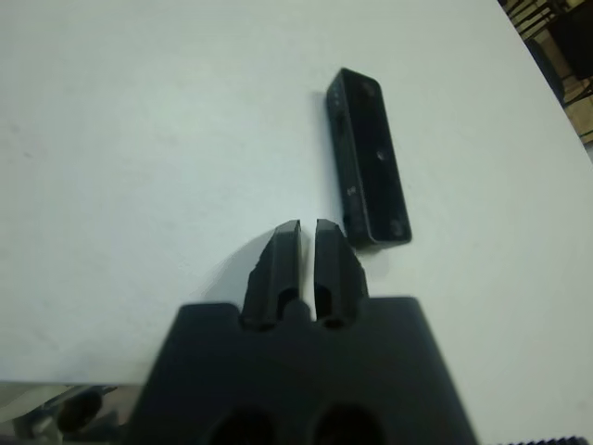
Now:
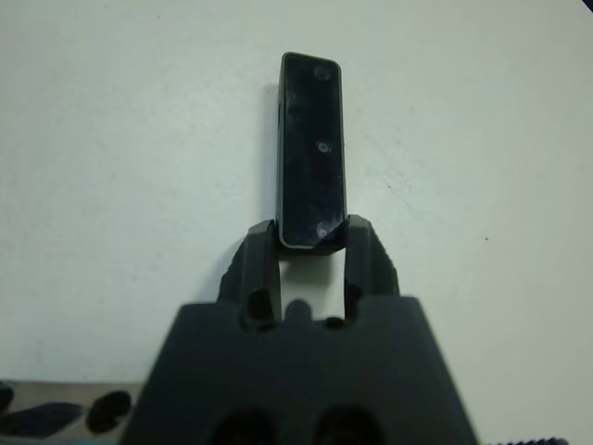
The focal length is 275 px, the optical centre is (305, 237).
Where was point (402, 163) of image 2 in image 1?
hidden
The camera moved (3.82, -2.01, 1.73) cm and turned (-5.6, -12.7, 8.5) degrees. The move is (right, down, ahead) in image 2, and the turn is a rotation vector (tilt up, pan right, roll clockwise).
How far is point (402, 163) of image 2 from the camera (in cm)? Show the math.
Same point in image 1: hidden, so can't triangulate
Depth ≈ 16.1 cm
